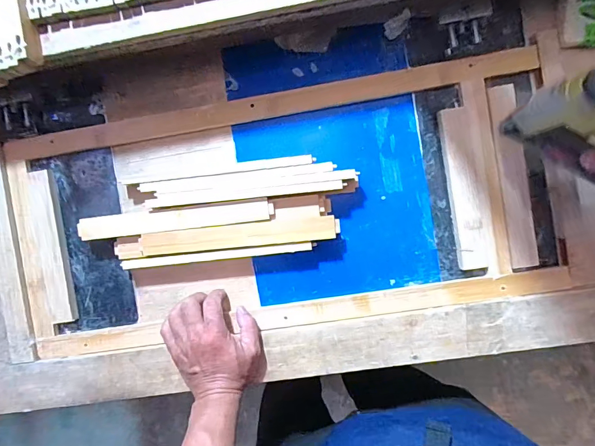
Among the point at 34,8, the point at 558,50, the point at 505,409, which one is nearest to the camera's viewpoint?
the point at 34,8

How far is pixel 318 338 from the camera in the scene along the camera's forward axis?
0.50m

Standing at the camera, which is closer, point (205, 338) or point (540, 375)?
point (205, 338)

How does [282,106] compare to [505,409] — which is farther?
[505,409]

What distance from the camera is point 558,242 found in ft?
1.64

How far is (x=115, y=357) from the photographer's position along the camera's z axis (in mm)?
494

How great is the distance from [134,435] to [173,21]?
1450 millimetres

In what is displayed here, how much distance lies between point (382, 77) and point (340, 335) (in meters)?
0.34

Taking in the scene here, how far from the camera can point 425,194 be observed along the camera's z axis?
1.651 feet

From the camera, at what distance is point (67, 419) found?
131.4cm

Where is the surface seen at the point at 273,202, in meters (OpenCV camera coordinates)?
(-0.031, -0.026, 0.479)

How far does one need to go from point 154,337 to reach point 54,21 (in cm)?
39.5

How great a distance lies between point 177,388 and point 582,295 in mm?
520

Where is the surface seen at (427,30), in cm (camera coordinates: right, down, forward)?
(15.7, -23.6, 48.0)

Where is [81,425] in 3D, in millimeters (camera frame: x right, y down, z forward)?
(-781, 730, 1325)

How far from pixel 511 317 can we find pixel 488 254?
0.266ft

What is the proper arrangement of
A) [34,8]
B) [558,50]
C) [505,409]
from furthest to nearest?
1. [505,409]
2. [558,50]
3. [34,8]

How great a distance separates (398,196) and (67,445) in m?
1.51

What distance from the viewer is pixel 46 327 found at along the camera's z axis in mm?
497

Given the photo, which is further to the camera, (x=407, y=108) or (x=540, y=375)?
(x=540, y=375)

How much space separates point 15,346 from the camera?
0.49 metres

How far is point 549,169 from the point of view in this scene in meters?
0.50

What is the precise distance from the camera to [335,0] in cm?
39.7
